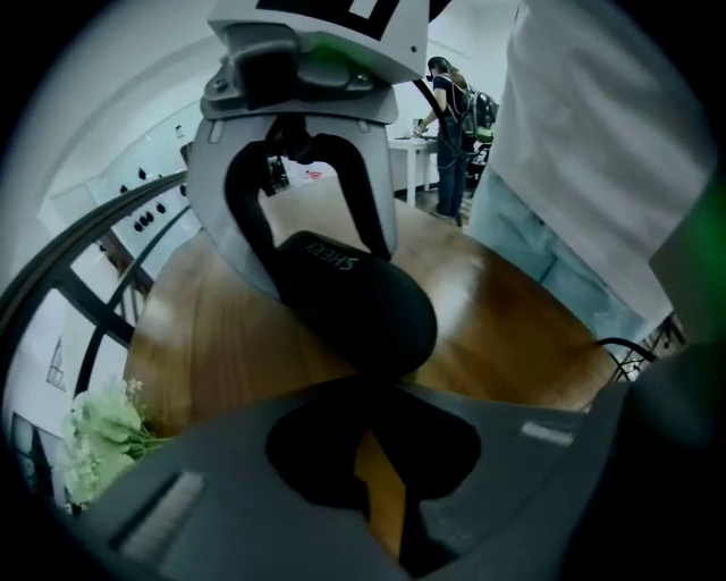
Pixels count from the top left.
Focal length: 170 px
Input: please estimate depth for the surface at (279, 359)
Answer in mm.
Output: From the lens, the surface at (279, 359) is about 128 mm away.
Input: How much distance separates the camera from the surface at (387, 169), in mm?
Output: Along the camera's viewing axis, the surface at (387, 169) is 107 mm out.
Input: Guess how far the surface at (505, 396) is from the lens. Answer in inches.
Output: The surface at (505, 396) appears at a camera distance of 3.4 in.
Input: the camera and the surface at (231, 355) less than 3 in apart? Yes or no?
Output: No
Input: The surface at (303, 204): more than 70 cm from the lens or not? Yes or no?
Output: No
